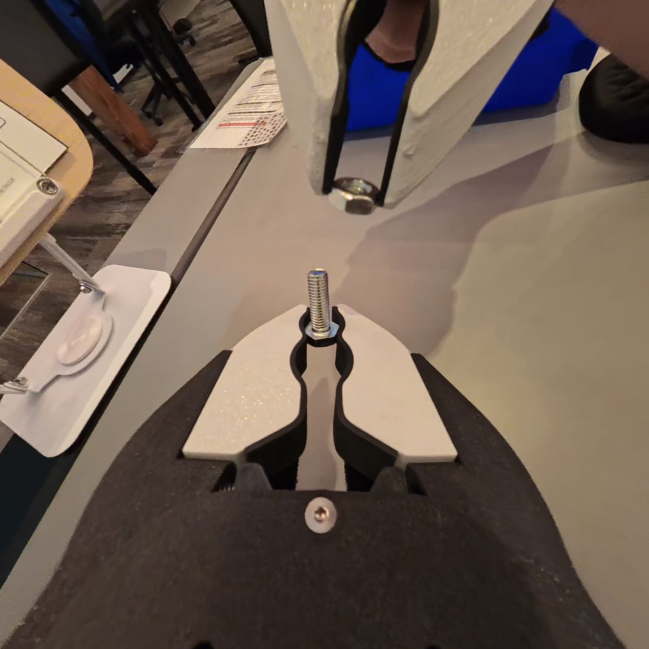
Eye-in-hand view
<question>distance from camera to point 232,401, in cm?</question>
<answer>7.6</answer>
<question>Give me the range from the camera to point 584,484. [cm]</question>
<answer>14.8</answer>
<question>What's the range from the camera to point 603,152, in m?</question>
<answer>0.235</answer>
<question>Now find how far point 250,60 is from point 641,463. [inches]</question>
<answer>148.0</answer>
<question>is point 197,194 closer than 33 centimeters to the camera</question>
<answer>No</answer>
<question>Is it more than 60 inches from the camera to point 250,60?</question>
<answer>Yes</answer>
